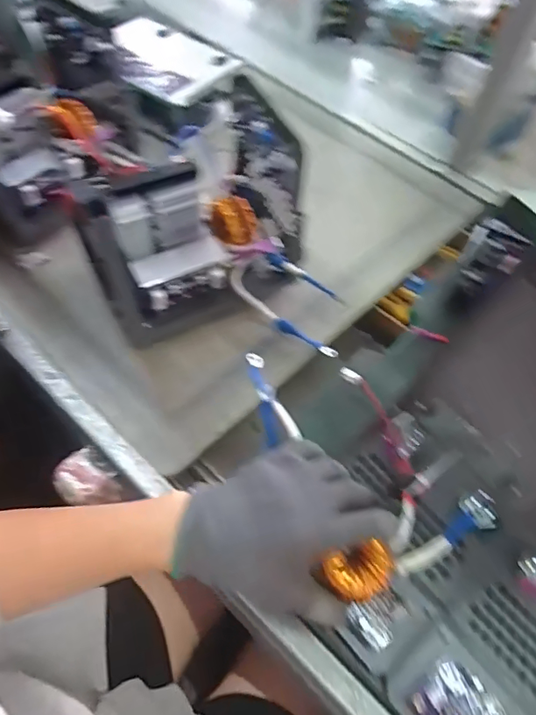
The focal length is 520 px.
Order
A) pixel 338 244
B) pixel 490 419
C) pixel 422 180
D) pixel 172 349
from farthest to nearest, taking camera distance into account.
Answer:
pixel 422 180
pixel 338 244
pixel 172 349
pixel 490 419

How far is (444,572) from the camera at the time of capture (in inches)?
17.33

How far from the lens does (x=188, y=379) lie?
54.7 cm

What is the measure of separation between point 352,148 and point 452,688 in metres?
0.76

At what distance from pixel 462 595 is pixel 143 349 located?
1.247 feet

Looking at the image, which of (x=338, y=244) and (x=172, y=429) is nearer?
(x=172, y=429)

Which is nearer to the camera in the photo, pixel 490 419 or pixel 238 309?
pixel 490 419

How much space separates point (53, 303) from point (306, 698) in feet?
1.74

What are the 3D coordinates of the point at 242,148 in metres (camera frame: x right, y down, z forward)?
(-0.031, -0.248, 0.613)

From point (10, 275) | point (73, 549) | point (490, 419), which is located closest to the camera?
point (73, 549)

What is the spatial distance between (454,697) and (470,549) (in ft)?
0.38

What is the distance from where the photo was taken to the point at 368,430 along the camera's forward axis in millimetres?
491

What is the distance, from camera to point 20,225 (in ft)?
1.97

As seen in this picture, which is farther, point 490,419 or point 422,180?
point 422,180

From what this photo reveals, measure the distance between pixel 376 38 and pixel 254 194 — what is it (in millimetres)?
625

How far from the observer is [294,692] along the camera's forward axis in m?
0.57

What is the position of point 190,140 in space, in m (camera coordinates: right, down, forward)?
(-0.112, -0.314, 0.747)

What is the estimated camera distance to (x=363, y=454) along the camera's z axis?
0.49 meters

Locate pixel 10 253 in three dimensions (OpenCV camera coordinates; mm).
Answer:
(-305, -123, 612)

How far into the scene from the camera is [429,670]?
1.279ft

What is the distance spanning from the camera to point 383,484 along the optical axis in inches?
18.45

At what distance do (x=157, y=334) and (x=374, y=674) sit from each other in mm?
371

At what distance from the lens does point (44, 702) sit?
0.40 meters
